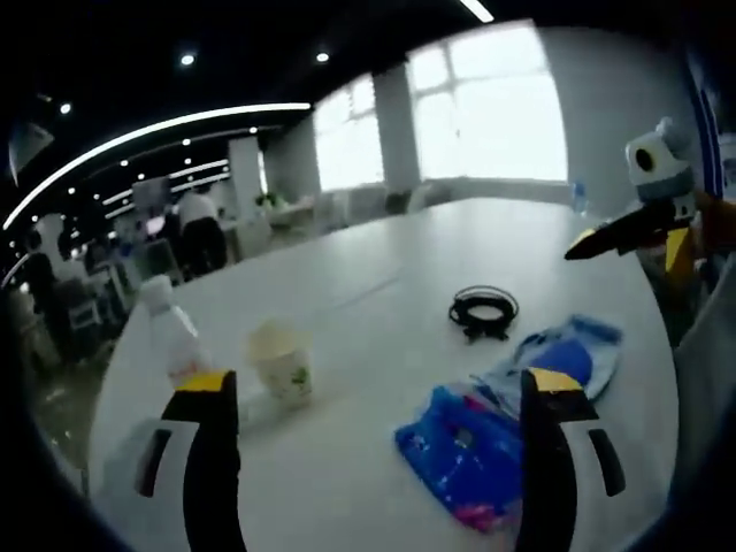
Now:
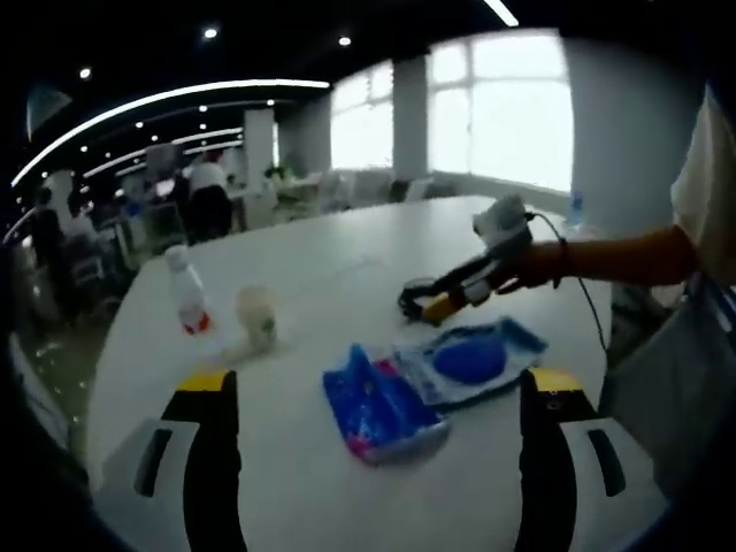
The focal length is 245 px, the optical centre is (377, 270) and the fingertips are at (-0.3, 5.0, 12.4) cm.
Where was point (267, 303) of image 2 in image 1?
[297, 346]
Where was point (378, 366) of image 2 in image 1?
[468, 406]
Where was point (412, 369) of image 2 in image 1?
[507, 399]
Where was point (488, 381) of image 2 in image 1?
[582, 391]
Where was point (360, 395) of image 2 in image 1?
[453, 449]
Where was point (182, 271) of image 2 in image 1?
[165, 313]
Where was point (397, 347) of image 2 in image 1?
[476, 375]
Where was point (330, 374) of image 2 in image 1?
[404, 431]
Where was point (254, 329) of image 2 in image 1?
[280, 384]
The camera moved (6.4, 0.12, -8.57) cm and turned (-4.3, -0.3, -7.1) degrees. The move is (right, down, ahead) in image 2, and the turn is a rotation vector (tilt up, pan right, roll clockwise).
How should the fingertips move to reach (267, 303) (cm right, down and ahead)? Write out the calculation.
Same point in image 1: (297, 346)
Lens distortion: too large to triangulate
Depth ≈ 31.0 cm
Right of the camera ≈ -15.2 cm
Down from the camera ≈ 4.5 cm
From the fingertips = (right, down, depth) − fingertips = (-15.2, 4.5, 31.0) − (-0.3, 5.0, 12.4) = (-14.9, -0.5, 18.6) cm
Between the fingers? no
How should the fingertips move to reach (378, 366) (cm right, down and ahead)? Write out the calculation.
Same point in image 1: (468, 406)
Lens distortion: too large to triangulate
Depth ≈ 29.3 cm
Right of the camera ≈ 0.1 cm
Down from the camera ≈ 12.2 cm
From the fingertips = (right, down, depth) − fingertips = (0.1, 12.2, 29.3) − (-0.3, 5.0, 12.4) = (0.4, 7.2, 16.9) cm
Between the fingers? no
